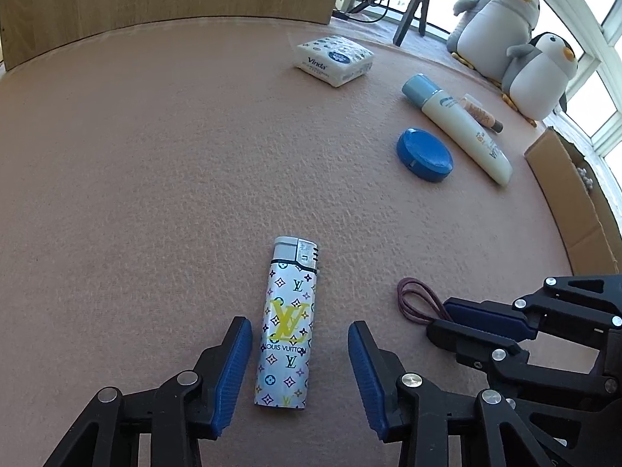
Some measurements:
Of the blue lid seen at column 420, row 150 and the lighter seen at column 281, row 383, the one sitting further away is the blue lid.
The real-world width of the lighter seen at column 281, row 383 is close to two centimetres.
